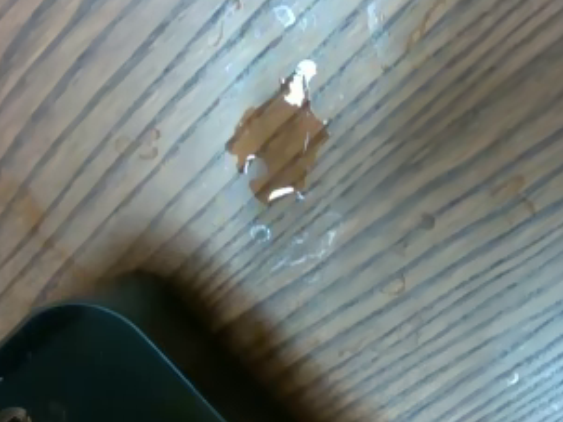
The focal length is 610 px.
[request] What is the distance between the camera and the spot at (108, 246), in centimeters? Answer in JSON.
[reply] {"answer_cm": 22.0}
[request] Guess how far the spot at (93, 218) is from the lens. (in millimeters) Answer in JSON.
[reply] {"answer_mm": 218}
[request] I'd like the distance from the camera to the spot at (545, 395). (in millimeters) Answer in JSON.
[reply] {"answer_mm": 208}
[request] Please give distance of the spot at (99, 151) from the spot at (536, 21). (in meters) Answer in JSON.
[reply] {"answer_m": 0.147}
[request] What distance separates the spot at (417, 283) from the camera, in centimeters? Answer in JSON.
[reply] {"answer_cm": 20.4}
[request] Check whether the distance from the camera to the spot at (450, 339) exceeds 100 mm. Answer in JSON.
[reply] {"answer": true}
